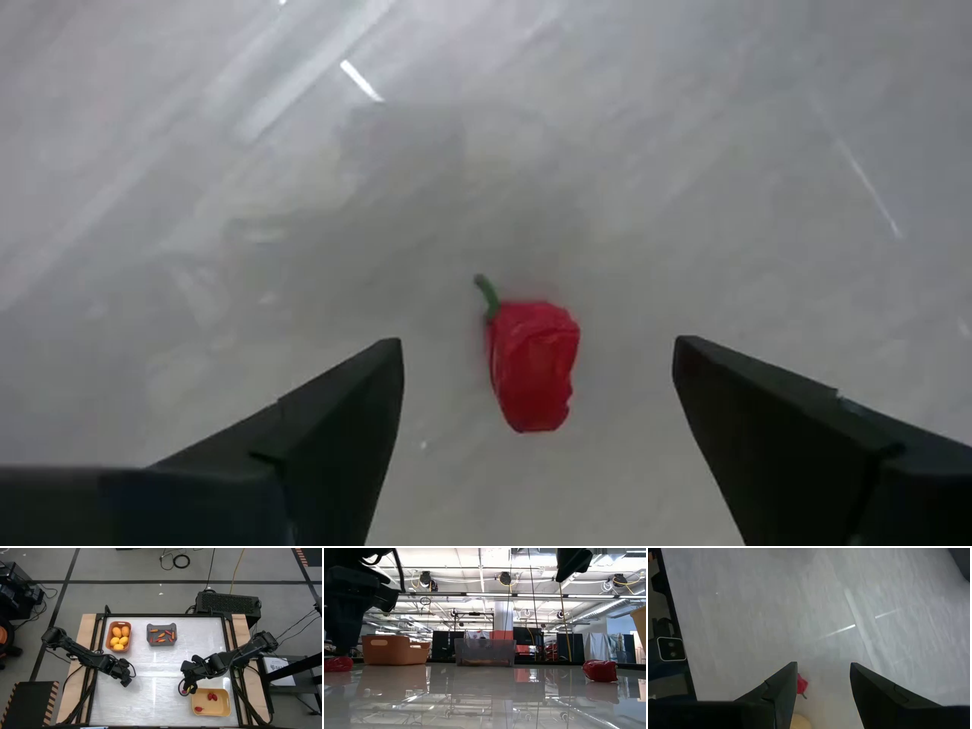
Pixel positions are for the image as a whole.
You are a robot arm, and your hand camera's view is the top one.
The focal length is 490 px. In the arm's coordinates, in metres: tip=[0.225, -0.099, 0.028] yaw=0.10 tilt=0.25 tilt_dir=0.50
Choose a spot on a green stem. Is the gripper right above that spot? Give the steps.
Green stem: at (490, 297)
Spot straight below the gripper: (515, 338)
Error right in the picture ≈ -0.001 m
Error up in the picture ≈ 0.005 m
Picture right, in the arm's axes = (cos(yaw), sin(yaw)) = (cos(0.10), sin(0.10)) = (0.995, 0.100)
Picture up, in the arm's axes = (-sin(yaw), cos(yaw)) = (-0.100, 0.995)
Move = error right × picture right + error up × picture up = -0.001 × (0.995, 0.100) + 0.005 × (-0.100, 0.995) = (-0.001, 0.005) m
Target = tip + move = (0.225, -0.099) + (-0.001, 0.005) = (0.224, -0.094) m
Length of the move = √((-0.001)² + 0.005²) = 0.005 m
Lined up (within 0.02 m)? 0.005 < 0.02, so yes
